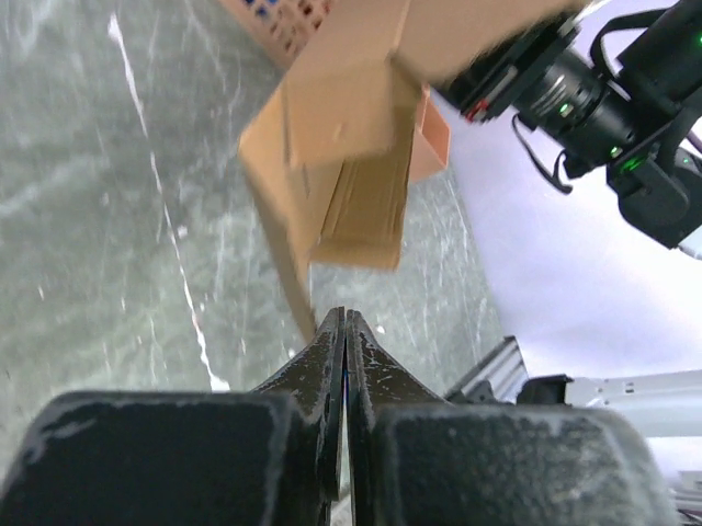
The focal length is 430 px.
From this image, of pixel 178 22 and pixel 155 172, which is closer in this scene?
pixel 155 172

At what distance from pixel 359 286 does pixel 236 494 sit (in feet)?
1.50

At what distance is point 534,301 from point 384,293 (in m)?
0.41

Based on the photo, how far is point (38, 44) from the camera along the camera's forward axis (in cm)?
28.2

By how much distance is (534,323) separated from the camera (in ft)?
2.65

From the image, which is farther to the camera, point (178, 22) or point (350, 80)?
point (178, 22)

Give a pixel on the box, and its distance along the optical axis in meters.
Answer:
(351, 99), 0.174 meters

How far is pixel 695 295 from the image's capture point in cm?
65.3

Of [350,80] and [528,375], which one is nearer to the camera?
[350,80]

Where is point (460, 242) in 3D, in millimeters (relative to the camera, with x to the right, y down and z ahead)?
(190, -40, 741)

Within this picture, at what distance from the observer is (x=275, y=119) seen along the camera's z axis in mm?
174

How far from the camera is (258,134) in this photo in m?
0.16

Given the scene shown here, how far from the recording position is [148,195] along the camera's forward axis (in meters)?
0.32

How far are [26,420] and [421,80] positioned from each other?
26.3cm

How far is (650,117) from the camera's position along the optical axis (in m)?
0.33

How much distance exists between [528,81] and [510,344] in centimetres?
60.0

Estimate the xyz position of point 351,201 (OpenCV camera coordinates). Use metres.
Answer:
(0.001, -0.039, 0.261)

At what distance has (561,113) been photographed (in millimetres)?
326
